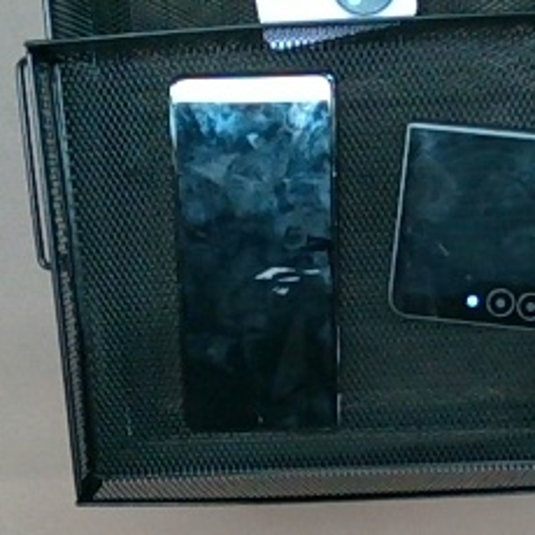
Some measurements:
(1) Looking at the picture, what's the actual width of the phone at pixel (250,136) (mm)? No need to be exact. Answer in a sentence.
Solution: For the phone at pixel (250,136), the width is 67 mm.
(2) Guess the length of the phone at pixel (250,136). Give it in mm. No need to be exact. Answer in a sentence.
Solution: Judging from the image, the phone at pixel (250,136) is about 153 mm long.
